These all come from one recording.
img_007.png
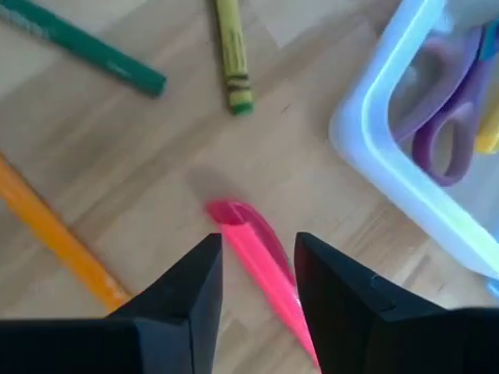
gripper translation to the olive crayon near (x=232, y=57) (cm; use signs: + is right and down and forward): (-0.9, -5.7, 4.2)
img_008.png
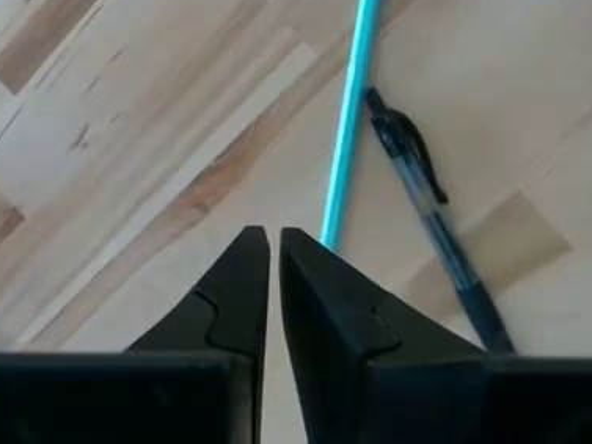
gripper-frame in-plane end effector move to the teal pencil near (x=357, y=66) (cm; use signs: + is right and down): (4.0, -2.3)
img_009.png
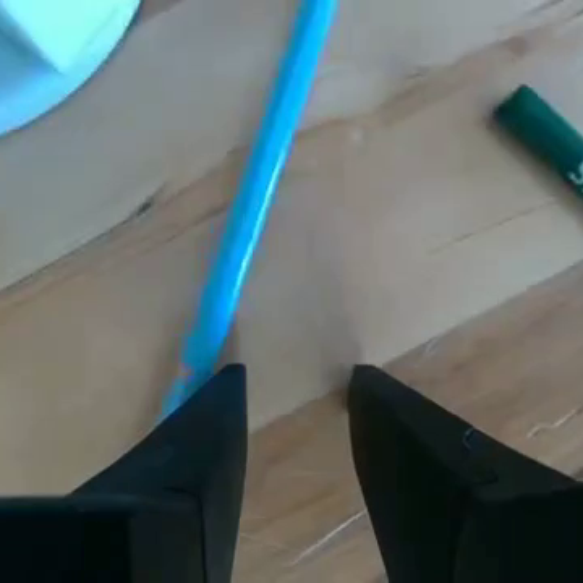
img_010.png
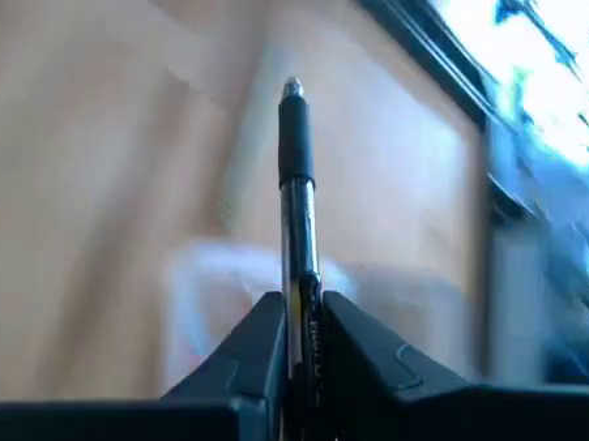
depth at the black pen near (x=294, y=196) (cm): 10.6
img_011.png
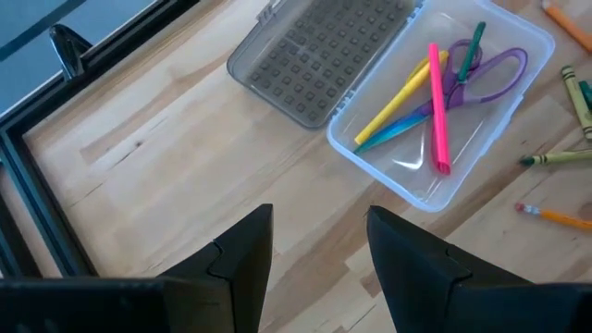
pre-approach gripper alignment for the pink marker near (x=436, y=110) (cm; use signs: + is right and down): (13.0, -0.7)
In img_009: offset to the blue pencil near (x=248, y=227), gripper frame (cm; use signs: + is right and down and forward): (-1.1, -2.9, 1.4)
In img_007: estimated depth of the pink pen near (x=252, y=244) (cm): 13.0
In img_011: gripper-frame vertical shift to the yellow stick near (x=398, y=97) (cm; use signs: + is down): -1.9
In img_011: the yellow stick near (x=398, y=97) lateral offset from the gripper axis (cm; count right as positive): 9.5
